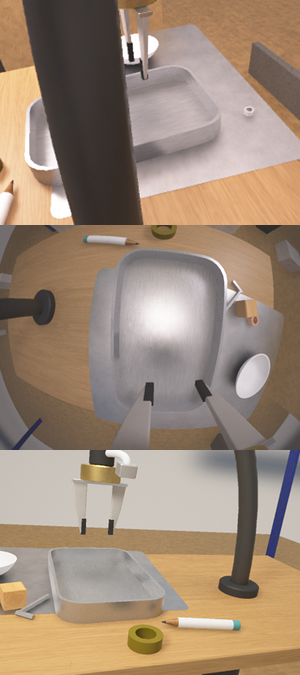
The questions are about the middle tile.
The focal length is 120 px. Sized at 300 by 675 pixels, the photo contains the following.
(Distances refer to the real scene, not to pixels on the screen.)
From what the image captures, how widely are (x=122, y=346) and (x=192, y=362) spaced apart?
0.143 m

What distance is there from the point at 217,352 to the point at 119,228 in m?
0.335

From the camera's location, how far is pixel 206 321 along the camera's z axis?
217 millimetres

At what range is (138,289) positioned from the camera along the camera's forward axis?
0.213 meters

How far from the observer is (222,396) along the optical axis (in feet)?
0.819

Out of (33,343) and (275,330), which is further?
(33,343)

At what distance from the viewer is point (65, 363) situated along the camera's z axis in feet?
0.826

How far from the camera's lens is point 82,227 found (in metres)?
0.189

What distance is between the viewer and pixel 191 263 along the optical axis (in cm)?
19.8

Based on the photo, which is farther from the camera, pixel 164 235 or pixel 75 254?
pixel 75 254

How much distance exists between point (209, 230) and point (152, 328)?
10.57 inches

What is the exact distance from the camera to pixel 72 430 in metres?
1.520

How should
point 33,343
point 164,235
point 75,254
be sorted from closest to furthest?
1. point 164,235
2. point 75,254
3. point 33,343

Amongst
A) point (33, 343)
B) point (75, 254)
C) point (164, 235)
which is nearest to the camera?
point (164, 235)

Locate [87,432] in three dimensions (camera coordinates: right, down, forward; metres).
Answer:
(-1.132, 1.636, 1.483)

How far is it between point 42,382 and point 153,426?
375mm

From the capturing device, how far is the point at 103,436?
1.468m

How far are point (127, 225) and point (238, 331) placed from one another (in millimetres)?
348

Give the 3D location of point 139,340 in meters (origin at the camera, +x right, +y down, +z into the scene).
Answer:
(-0.021, 0.005, 0.229)

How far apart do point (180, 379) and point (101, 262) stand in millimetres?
297

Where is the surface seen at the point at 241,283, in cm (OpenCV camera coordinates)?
(20.3, -12.4, 20.0)

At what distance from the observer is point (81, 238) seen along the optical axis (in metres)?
0.196
